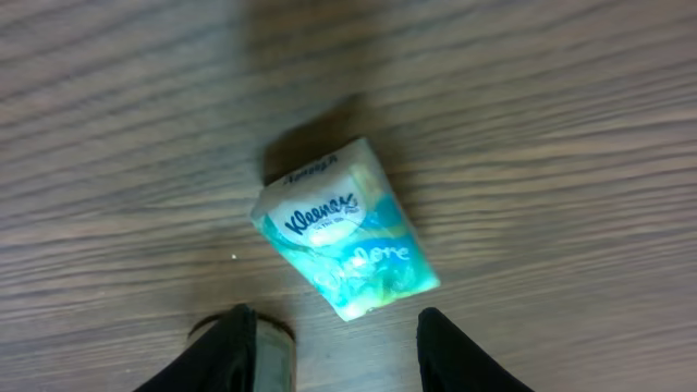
For point <160, 309> and the small teal Kleenex tissue pack near <346, 231>, how much farther from the camera is the first in meters? A rough figure will do.
0.06

how far apart the green-lidded jar near <278, 354> and point <148, 235>
[meters] A rough figure will do.
0.09

Which one is more in the foreground, point <633, 52> or point <599, 290>?
point <633, 52>

At what distance from the camera does the green-lidded jar near <278, 354> appear in meters? A rough figure will do.
0.19

depth check: point <597, 41> vs point <148, 235>, which is farther
point <148, 235>

does the camera sit more than 0.08 m from point <159, 21>
True or false?
true

Guess how far point <659, 143> is from the lens. [meters] A rough figure will do.
0.16

